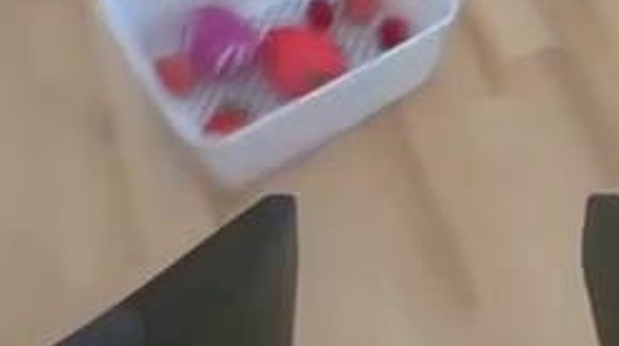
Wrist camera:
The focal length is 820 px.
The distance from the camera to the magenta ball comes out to 54.1 cm.
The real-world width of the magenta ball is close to 4.9 cm.
